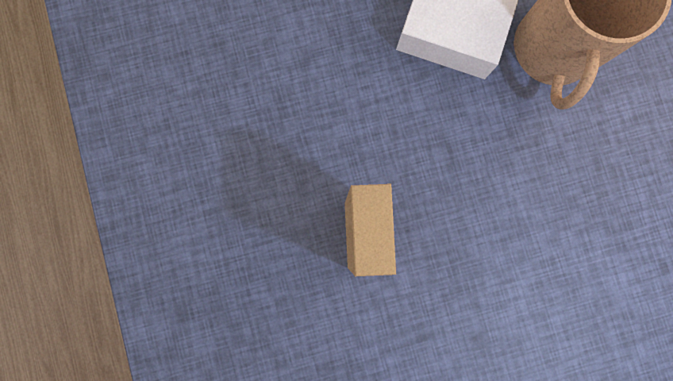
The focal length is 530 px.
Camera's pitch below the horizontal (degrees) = 84
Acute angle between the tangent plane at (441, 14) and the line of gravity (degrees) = 90
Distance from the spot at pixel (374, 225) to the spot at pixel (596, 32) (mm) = 236
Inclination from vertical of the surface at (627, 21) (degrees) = 1
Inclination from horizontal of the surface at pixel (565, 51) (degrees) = 89
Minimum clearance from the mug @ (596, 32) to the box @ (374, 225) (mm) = 181
